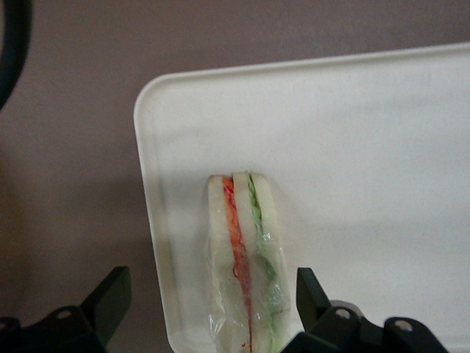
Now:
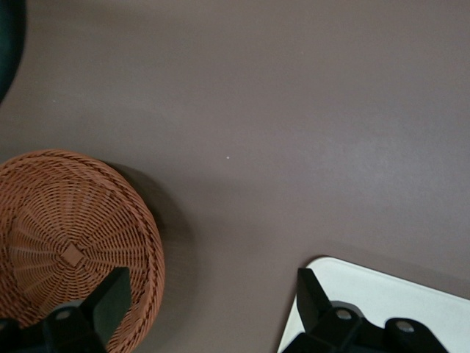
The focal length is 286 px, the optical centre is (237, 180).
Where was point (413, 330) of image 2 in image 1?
on the gripper
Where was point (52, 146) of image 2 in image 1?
out of view
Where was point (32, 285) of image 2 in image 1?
out of view
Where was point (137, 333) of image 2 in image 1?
out of view
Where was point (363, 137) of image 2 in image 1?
out of view
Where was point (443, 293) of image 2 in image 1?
[350, 64]
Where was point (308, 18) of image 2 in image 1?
out of view
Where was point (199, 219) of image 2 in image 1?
out of view
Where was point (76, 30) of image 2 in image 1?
out of view
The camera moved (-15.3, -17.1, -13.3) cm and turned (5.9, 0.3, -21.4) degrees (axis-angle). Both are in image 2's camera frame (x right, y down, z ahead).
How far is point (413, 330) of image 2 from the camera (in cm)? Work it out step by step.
Match in image 1: it moves with the camera, so can't triangulate
Depth ≈ 9.2 cm
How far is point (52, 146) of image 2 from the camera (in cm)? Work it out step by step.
Match in image 1: out of view, so can't triangulate
Depth ≈ 41.2 cm
